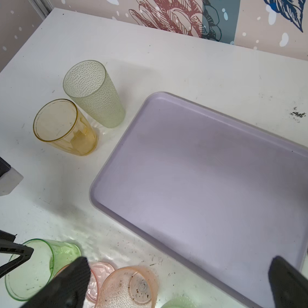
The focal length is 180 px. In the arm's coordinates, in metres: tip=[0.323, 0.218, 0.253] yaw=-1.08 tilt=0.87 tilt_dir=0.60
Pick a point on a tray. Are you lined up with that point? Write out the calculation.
Tray: at (201, 175)
Going straight down, the gripper lands at: (196, 249)
Offset right in the picture ~ 0.016 m
Offset up in the picture ~ 0.122 m
Picture right, in the arm's axes = (cos(yaw), sin(yaw)) = (cos(-1.08), sin(-1.08)) = (0.471, -0.882)
Picture up, in the arm's axes = (-sin(yaw), cos(yaw)) = (0.882, 0.471)
Move = offset right * picture right + offset up * picture up = 0.016 * (0.471, -0.882) + 0.122 * (0.882, 0.471) = (0.115, 0.043) m
Target = tip + move = (0.323, 0.218) + (0.115, 0.043) = (0.438, 0.261) m
Distance to move = sqrt(0.115**2 + 0.043**2) = 0.123 m
Lined up (within 0.02 m)? 0.123 >= 0.02, so no
